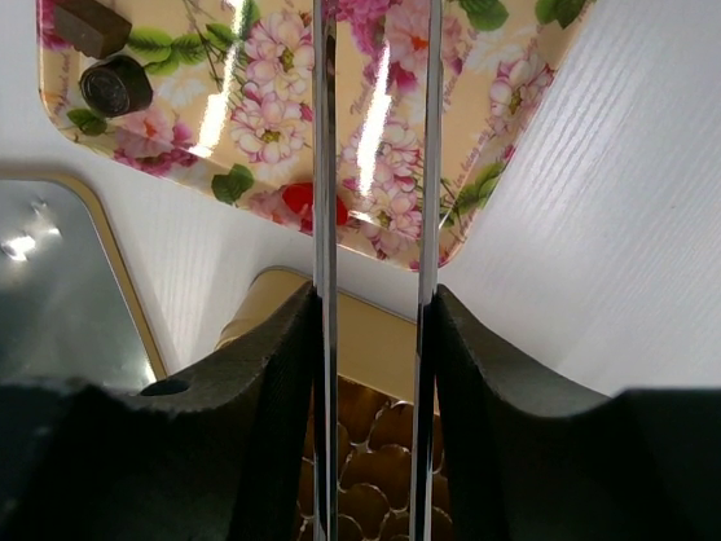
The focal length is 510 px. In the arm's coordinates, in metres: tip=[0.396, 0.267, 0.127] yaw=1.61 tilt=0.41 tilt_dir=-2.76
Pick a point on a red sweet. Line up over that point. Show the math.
Red sweet: at (297, 194)
Spot straight below the gripper: (410, 164)
Error right in the picture ≈ -0.055 m
Error up in the picture ≈ -0.015 m
Picture right, in the arm's axes = (cos(yaw), sin(yaw)) = (cos(1.61), sin(1.61)) = (-0.039, 0.999)
Picture up, in the arm's axes = (-sin(yaw), cos(yaw)) = (-0.999, -0.039)
Move = error right × picture right + error up × picture up = -0.055 × (-0.039, 0.999) + (-0.015) × (-0.999, -0.039) = (0.017, -0.054) m
Target = tip + move = (0.396, 0.267) + (0.017, -0.054) = (0.413, 0.213) m
Distance to move = √(0.017² + (-0.054)²) = 0.057 m
Lined up to begin with (within 0.02 m)? 0.057 ≥ 0.02, so no
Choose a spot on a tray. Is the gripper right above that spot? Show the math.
Tray: at (224, 49)
Spot straight below the gripper: (410, 164)
Error right in the picture ≈ -0.085 m
Error up in the picture ≈ 0.051 m
Picture right, in the arm's axes = (cos(yaw), sin(yaw)) = (cos(1.61), sin(1.61)) = (-0.039, 0.999)
Picture up, in the arm's axes = (-sin(yaw), cos(yaw)) = (-0.999, -0.039)
Move = error right × picture right + error up × picture up = -0.085 × (-0.039, 0.999) + 0.051 × (-0.999, -0.039) = (-0.048, -0.087) m
Target = tip + move = (0.396, 0.267) + (-0.048, -0.087) = (0.348, 0.180) m
Distance to move = √((-0.048)² + (-0.087)²) = 0.099 m
Lined up (within 0.02 m)? 0.099 ≥ 0.02, so no
